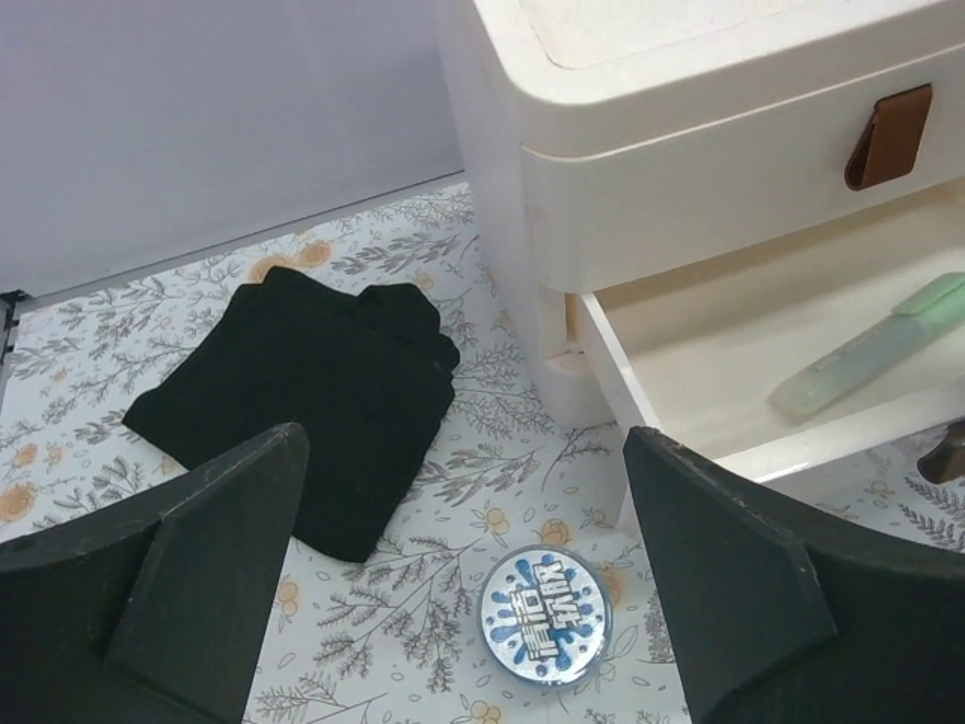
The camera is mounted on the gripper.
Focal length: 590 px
<question>Please report the distance between the fingertips and the green highlighter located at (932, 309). Use a full sentence.</question>
<answer>The gap between the jaw tips and the green highlighter is about 267 millimeters.</answer>
<question>How far must the end effector move forward until its tips are level with the brown drawer handle located at (885, 151)? Use a full sentence.</question>
<answer>The approach-axis offset between the TCP and the brown drawer handle located at (885, 151) is 121 millimeters.</answer>
<question>Looking at the image, does the black cloth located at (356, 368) sit to the right of the end effector? Reply YES or NO.</question>
<answer>NO.</answer>
<question>For alignment with the brown drawer handle located at (885, 151), is a left correction of the hand required? Reply YES or NO.</question>
<answer>NO.</answer>
<question>The black cloth: how far in front of the fingers, along the direction the hand points? Use a full sentence.</question>
<answer>The fingertips would come level with the black cloth after a forward move of 178 millimeters.</answer>
